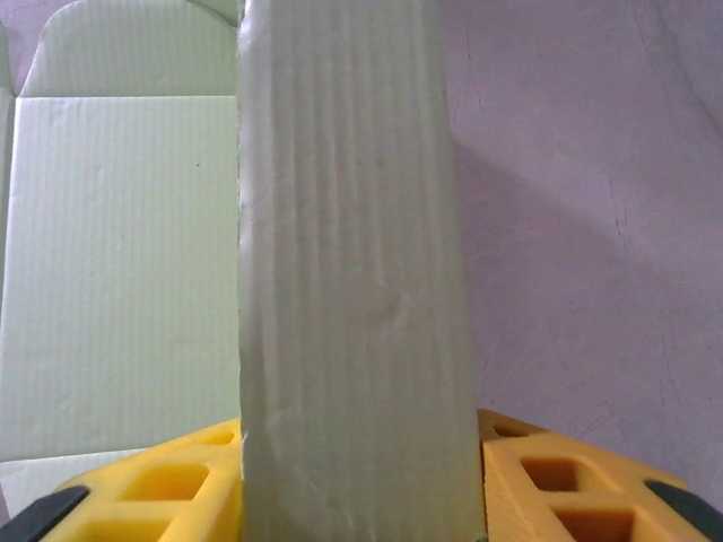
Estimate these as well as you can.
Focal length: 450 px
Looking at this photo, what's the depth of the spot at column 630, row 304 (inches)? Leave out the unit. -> 7.4
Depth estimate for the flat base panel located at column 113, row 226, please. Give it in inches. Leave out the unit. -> 6.8
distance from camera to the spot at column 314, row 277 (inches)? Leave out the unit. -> 2.9
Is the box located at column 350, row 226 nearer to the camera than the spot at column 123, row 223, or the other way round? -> box located at column 350, row 226
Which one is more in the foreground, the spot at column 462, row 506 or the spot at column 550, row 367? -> spot at column 462, row 506
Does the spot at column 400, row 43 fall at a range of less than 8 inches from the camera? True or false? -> true
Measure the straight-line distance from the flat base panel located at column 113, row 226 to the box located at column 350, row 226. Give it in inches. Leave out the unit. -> 5.3
